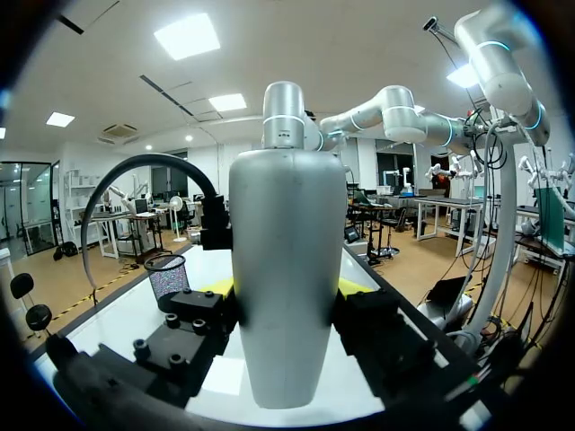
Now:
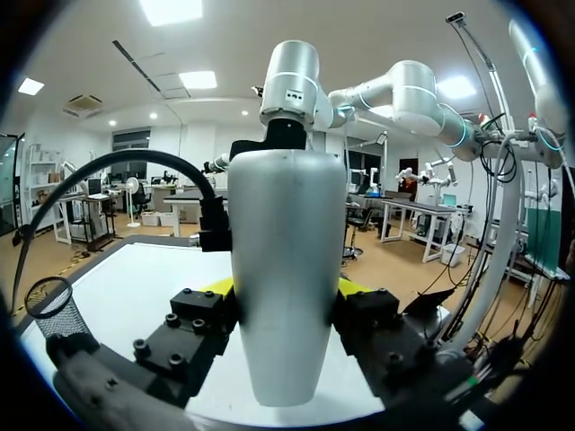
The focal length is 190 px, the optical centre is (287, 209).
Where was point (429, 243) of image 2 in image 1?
[461, 237]
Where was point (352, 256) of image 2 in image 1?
[389, 255]
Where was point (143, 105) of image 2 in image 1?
[177, 129]
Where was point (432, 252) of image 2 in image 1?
[465, 246]
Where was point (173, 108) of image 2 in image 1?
[208, 129]
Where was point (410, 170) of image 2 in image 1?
[438, 166]
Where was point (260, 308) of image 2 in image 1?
moved
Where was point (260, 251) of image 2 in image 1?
moved
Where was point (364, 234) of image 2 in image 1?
[400, 234]
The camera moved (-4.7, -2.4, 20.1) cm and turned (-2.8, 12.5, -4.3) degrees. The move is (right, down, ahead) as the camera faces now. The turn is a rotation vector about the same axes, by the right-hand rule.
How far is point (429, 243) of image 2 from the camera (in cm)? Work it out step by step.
Match in image 1: (461, 237)
Lens distortion: too large to triangulate
Depth ≈ 208.0 cm
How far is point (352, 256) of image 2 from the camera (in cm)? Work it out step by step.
Match in image 1: (389, 255)
Lens distortion: too large to triangulate
Depth ≈ 240.8 cm
